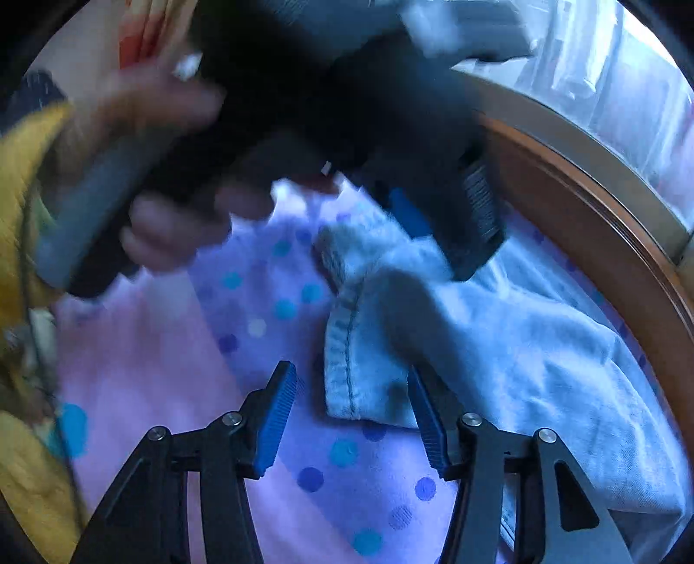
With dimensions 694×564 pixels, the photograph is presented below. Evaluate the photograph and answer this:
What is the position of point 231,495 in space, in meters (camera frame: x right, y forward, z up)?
(-0.030, 0.048, -0.051)

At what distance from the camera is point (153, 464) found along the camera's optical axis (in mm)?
53

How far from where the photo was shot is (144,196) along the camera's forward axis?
3.02 inches

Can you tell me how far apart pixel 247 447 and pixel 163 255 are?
0.089 meters

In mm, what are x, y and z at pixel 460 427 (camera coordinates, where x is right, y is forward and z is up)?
(37, 76, -45)

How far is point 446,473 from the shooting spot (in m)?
0.065

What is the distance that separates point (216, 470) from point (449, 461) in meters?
0.068

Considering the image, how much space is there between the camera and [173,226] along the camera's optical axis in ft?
0.286

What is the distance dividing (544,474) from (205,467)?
0.098 metres

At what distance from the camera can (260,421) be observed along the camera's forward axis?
0.083 m

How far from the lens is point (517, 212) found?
0.810ft

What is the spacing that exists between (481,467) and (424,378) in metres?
0.054

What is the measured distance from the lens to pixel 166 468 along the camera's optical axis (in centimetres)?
5.4

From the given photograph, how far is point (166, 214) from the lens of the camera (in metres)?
0.083

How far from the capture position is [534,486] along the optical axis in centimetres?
4.9

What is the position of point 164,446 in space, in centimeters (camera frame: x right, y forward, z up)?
(-6.1, 6.2, -5.1)
